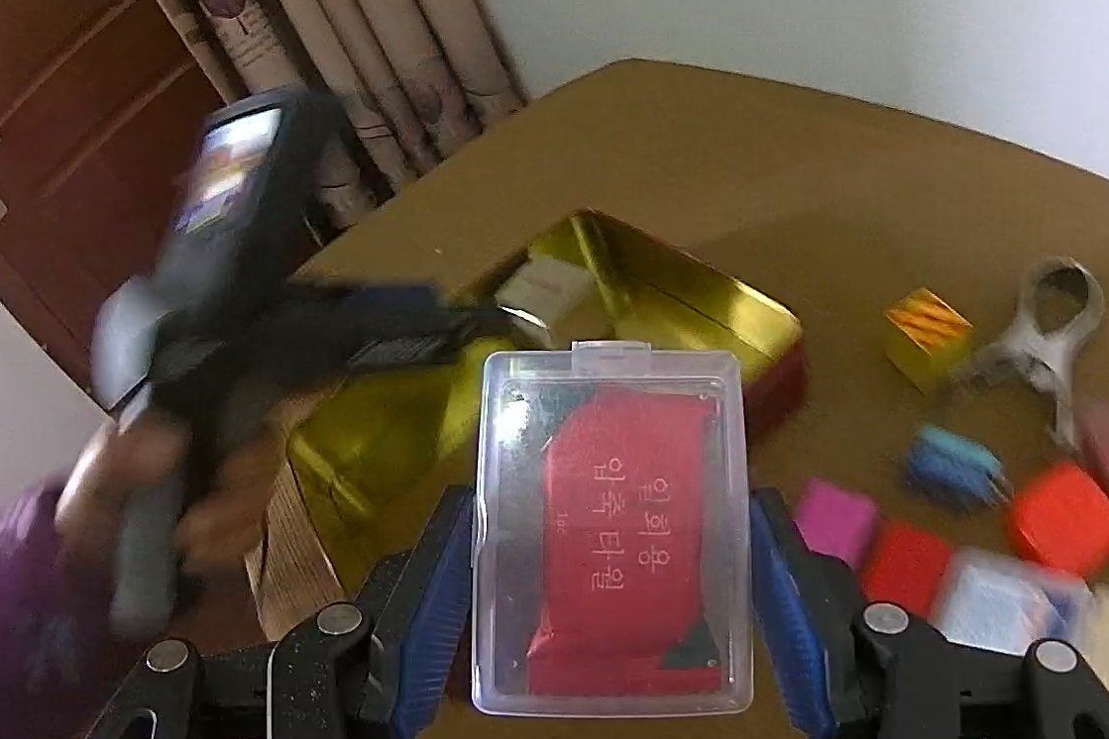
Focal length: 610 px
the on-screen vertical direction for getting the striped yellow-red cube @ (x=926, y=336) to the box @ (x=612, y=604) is down
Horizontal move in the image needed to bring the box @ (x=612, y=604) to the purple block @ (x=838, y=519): right.
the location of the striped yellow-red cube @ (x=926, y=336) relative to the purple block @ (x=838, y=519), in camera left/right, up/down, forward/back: 5.5 cm right, 7.7 cm up and 3.0 cm forward
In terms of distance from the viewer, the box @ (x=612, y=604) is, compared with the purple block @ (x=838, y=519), closer.
